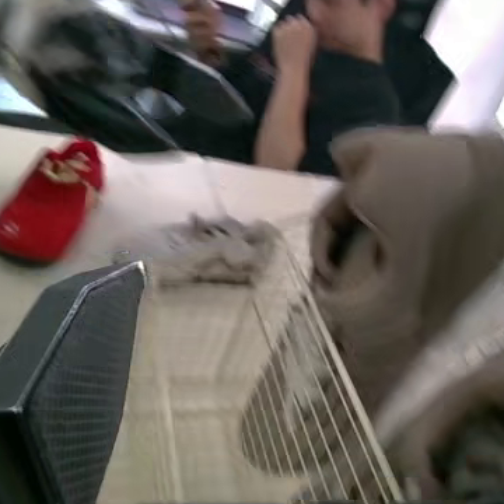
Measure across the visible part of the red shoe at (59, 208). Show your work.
Actual span ≈ 7.0 cm
Edges: (24, 182), (81, 225)
Apparent span = sqrt((81 - 24)^2 + (225 - 182)^2) = 71 px
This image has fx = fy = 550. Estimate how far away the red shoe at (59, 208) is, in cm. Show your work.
Distance = focal length * actual span / apparent span = 550 * 7.0 / 71 = 54.2 cm
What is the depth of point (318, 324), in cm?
28.4
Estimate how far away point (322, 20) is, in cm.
106.4
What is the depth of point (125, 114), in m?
0.289
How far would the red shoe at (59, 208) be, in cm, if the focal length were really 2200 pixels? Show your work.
Distance = focal length * actual span / apparent span = 2200 * 7.0 / 71 = 216.9 cm
